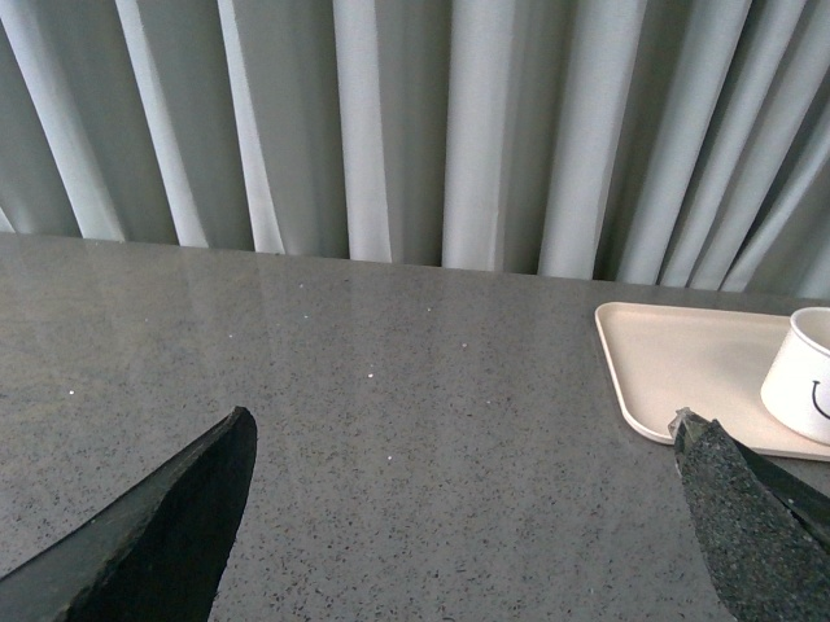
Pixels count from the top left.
**What forward advance puts the fingertips level with the mug at <796, 385>? Use cm. Round it. Write numbers in words.**
Twenty-four centimetres

**Can you confirm the mug at <796, 385> lies to the right of the end effector? (yes/no)**
Yes

